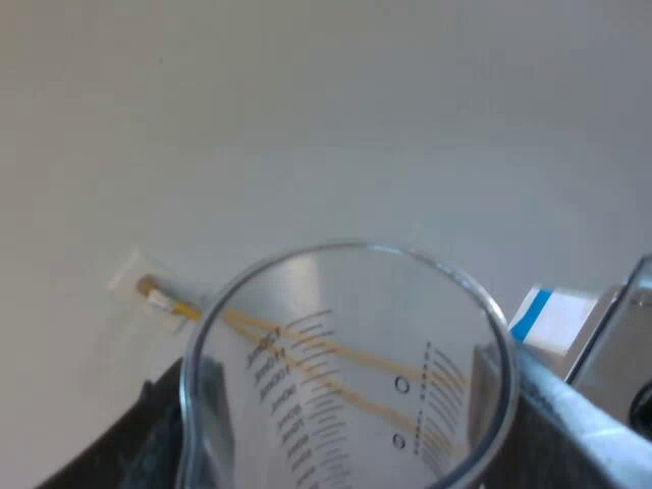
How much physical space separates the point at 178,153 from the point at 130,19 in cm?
18.2

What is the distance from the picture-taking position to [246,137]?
850 millimetres

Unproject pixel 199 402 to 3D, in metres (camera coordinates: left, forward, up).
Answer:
(0.021, 0.096, -0.022)

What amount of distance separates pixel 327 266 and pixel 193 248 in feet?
2.621

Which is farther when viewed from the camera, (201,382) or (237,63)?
(237,63)

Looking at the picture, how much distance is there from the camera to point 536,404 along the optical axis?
91mm

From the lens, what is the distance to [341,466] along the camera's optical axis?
0.534ft

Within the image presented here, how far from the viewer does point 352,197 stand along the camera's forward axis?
831 mm

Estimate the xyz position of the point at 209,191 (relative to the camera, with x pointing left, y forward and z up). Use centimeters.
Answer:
(18.0, 89.1, 10.0)

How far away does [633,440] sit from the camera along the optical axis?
0.081 m

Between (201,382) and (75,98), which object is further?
(75,98)

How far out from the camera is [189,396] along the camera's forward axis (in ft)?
0.314

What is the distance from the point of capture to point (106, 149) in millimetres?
848

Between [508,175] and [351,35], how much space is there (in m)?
0.268

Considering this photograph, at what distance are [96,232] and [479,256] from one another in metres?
0.521

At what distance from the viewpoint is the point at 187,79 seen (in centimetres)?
84.5

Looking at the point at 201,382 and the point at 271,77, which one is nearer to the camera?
the point at 201,382
